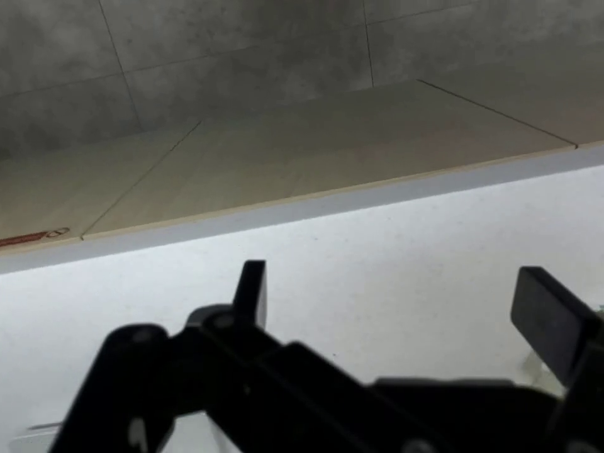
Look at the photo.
<question>What's the z-distance of the spot at pixel (115, 227) from the camera?</question>
<answer>457 mm.</answer>
<question>Which of these two is further from the camera: the spot at pixel (367, 123), the spot at pixel (559, 121)?</question>
<answer>The spot at pixel (367, 123).</answer>
<question>Find the distance between the spot at pixel (366, 324) and the camera.</question>
<answer>391 mm.</answer>
<question>dist the spot at pixel (93, 264) to the spot at pixel (115, 227)?</question>
<answer>97 mm.</answer>
<question>Depth estimate for the spot at pixel (464, 165), please.</question>
<answer>413 mm.</answer>
